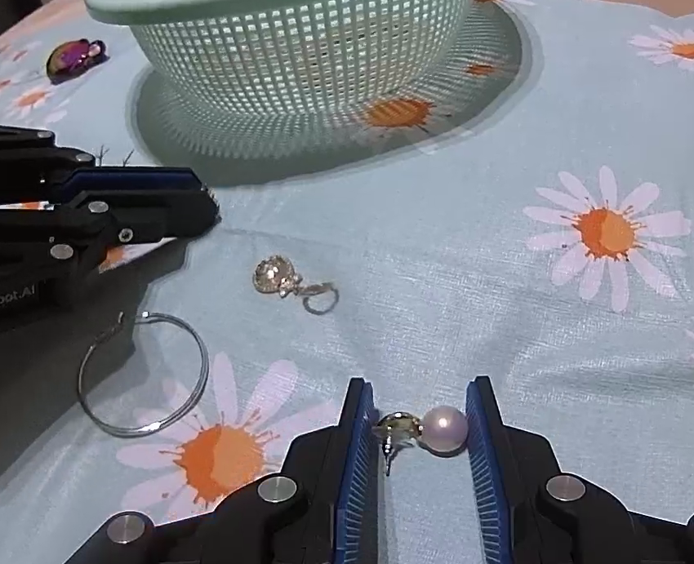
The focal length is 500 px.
**Question:** Roughly how far is the point at (308,212) from the point at (73,273) in the actual scene (millimetres)? Number only.
**Answer:** 81

**Question:** The point at (308,212) closer than 390 mm to the lens?
**Answer:** Yes

**Question:** What's the distance to the point at (387,380) from the camera position (millimetres)? Number only.
**Answer:** 127

**Question:** quick check: the point at (441,288) or the point at (651,479) closer to cam?
**Answer:** point at (651,479)

